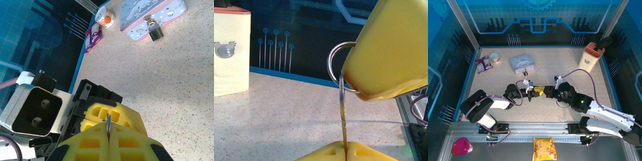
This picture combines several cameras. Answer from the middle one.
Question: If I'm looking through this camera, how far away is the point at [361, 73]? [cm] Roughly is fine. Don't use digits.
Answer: seven centimetres

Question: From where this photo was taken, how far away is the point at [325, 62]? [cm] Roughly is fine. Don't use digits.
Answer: seventy centimetres

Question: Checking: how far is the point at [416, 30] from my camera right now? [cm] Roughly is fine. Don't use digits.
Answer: six centimetres

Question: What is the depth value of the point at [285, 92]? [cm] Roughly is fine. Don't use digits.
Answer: fifty-nine centimetres

